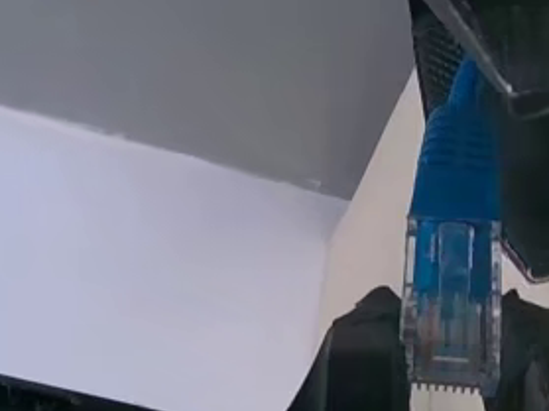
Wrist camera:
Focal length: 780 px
Between the spot at [10, 142] and the spot at [485, 189], what's closest to the camera?
A. the spot at [10, 142]
B. the spot at [485, 189]
-> B.
Between the spot at [229, 191] and the spot at [420, 183], what's closest to the camera?
A. the spot at [229, 191]
B. the spot at [420, 183]
-> B.
Between the spot at [313, 174] and the spot at [487, 400], what's closest to the camera?
A. the spot at [487, 400]
B. the spot at [313, 174]
-> A.
